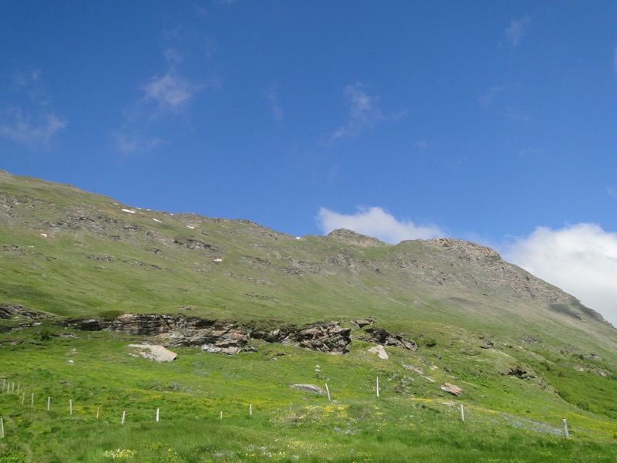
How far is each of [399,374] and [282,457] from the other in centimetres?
5117

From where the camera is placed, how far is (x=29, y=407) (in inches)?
1303

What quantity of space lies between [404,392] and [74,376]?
43.7m

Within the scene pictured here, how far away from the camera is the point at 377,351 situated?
7825 centimetres

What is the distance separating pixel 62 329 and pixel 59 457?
224ft

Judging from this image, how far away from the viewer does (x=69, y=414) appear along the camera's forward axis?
3122cm

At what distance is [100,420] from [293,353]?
156ft

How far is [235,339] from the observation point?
79.2m

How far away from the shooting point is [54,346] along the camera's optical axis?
6800 centimetres

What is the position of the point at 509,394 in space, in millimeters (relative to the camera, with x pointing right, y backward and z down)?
(35194, -68062, 28574)

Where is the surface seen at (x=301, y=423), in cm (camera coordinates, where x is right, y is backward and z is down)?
(-52, -2762, 1363)

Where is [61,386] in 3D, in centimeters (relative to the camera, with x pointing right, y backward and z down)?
(-2571, -4041, 1616)

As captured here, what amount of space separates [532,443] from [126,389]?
3930 centimetres

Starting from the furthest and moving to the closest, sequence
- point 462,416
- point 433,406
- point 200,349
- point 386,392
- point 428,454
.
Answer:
1. point 200,349
2. point 386,392
3. point 433,406
4. point 462,416
5. point 428,454

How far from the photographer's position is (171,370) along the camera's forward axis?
60312mm

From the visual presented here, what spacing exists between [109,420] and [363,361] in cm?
4884

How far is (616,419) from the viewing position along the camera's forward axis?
7200 cm

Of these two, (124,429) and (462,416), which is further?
(462,416)

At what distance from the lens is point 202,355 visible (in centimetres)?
7181

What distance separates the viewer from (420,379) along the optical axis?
6369cm

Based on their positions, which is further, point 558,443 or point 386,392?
point 386,392

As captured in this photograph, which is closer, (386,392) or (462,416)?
(462,416)

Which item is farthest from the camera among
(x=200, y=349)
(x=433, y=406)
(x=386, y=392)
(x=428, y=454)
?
(x=200, y=349)
